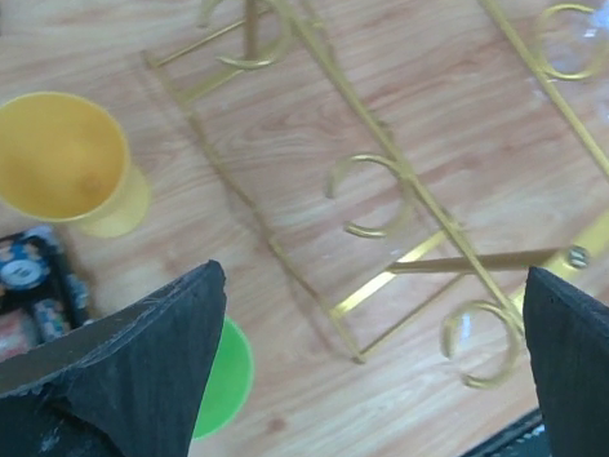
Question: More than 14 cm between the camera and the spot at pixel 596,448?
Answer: no

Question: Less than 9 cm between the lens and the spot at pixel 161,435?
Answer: no

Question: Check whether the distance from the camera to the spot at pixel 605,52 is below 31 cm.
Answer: no

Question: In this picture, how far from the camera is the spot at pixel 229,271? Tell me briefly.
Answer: The spot at pixel 229,271 sits 53 cm from the camera.

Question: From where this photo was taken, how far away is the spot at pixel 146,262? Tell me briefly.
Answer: The distance between the lens and the spot at pixel 146,262 is 52 cm.

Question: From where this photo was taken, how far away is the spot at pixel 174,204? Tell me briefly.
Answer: The spot at pixel 174,204 lies at roughly 53 cm from the camera.

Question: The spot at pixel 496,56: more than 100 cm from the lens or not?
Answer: no

